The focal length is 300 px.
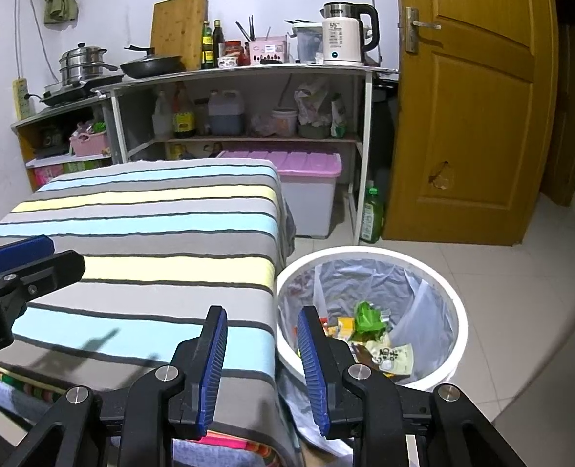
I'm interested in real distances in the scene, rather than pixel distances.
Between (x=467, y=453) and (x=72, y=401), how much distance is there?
0.100m

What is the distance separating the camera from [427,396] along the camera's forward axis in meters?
0.071

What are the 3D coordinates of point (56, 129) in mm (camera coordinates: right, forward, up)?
(-1215, 1187, 574)

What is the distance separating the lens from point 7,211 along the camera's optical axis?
109.4 cm

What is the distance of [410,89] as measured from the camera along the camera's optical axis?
969 mm

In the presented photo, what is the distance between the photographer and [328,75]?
1153 mm

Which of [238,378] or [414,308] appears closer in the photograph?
[238,378]

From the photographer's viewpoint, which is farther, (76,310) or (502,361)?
(502,361)

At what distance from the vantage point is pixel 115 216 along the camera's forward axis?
431mm

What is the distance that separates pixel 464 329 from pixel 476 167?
1.096 meters

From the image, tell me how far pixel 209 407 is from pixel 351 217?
145.5cm

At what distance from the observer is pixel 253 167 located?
1.979 feet

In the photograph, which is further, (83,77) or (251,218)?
(83,77)

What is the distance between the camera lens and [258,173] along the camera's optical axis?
0.575 m

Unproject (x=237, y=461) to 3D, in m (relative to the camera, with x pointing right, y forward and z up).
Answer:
(-0.030, 0.160, -0.156)

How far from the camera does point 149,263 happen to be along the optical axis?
329 millimetres

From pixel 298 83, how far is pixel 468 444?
5.032 feet

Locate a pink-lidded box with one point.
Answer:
(286, 164)
